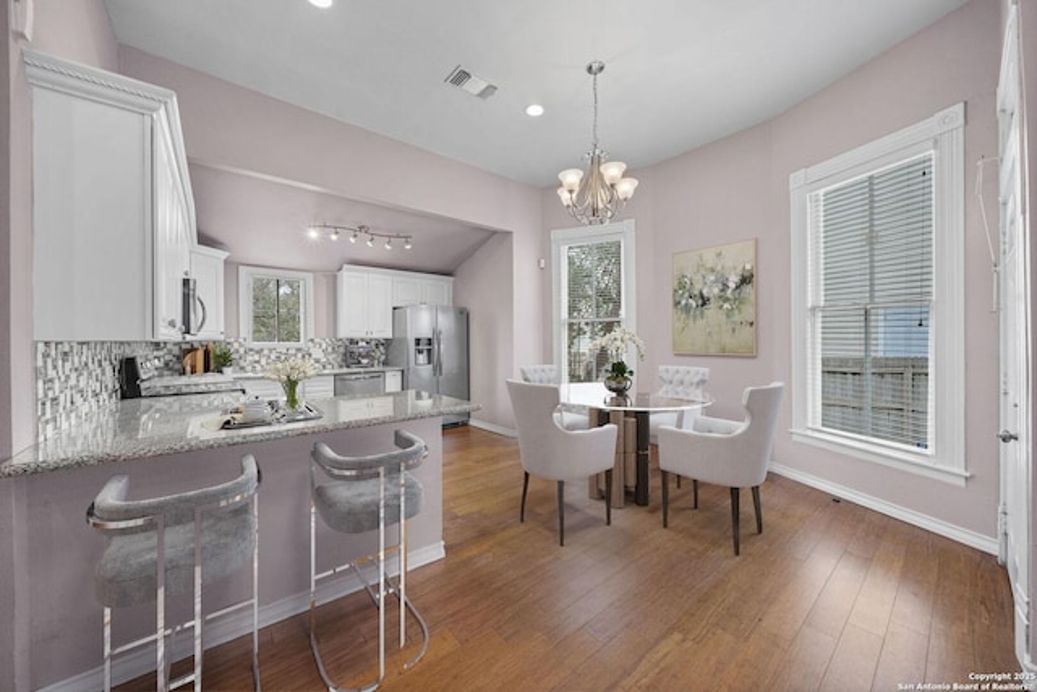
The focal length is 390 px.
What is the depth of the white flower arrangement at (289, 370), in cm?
196.7
